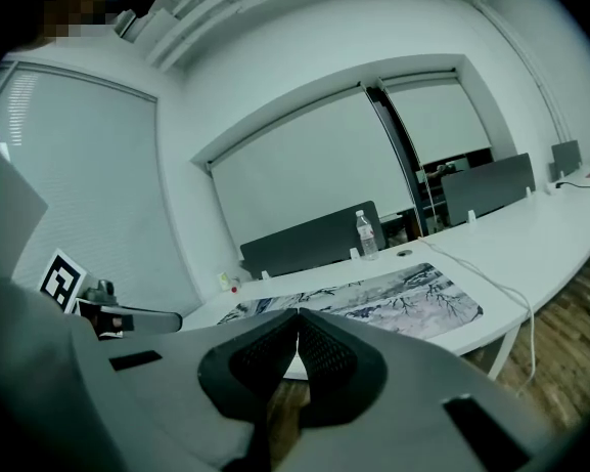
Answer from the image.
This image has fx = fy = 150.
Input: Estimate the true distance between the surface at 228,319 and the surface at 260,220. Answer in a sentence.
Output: The real-world distance between the surface at 228,319 and the surface at 260,220 is approximately 674 millimetres.
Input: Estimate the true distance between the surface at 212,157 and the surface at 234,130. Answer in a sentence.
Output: The real-world distance between the surface at 212,157 and the surface at 234,130 is approximately 320 millimetres.
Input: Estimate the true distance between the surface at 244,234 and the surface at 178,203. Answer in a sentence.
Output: The real-world distance between the surface at 244,234 and the surface at 178,203 is approximately 506 millimetres.
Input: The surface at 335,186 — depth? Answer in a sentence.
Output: In this image, the depth of the surface at 335,186 is roughly 878 millimetres.
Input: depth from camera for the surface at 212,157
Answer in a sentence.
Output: In camera coordinates, the surface at 212,157 has a depth of 1068 millimetres.
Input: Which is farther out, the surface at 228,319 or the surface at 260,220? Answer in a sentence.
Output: Checking the surface at 228,319 against the surface at 260,220, the farther from the camera turns out to be the surface at 260,220.
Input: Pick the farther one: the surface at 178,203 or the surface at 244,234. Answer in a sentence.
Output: When the surface at 178,203 and the surface at 244,234 are compared by camera distance, the farther is the surface at 244,234.
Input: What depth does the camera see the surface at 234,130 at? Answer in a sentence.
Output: In this image, the depth of the surface at 234,130 is roughly 888 millimetres.
